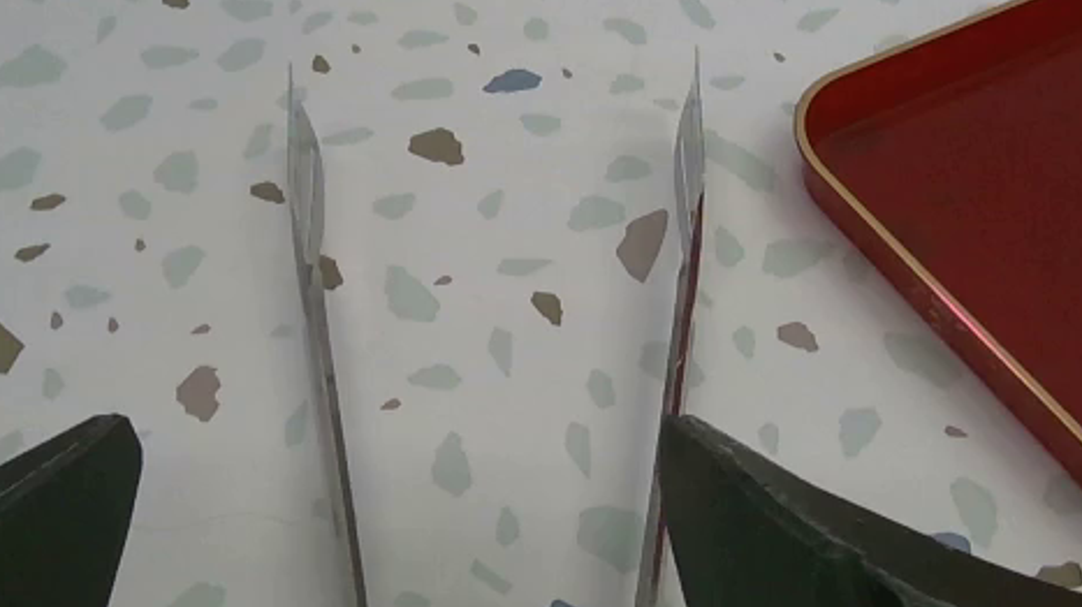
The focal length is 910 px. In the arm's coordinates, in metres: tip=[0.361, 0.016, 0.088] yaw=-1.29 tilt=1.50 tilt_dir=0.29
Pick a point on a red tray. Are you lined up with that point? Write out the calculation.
Red tray: pixel (990, 158)
Spot straight below the gripper: (436, 598)
Offset right in the picture ~ 0.170 m
Offset up in the picture ~ 0.126 m
Picture right, in the arm's axes = (cos(yaw), sin(yaw)) = (cos(-1.29), sin(-1.29)) = (0.277, -0.961)
Picture up, in the arm's axes = (-sin(yaw), cos(yaw)) = (0.961, 0.277)
Move = offset right * picture right + offset up * picture up = 0.170 * (0.277, -0.961) + 0.126 * (0.961, 0.277) = (0.168, -0.128) m
New position = tip + move = (0.361, 0.016) + (0.168, -0.128) = (0.529, -0.112) m
Distance to move = sqrt(0.168**2 + (-0.128)**2) = 0.211 m
Lined up (within 0.02 m)? 0.211 >= 0.02, so no
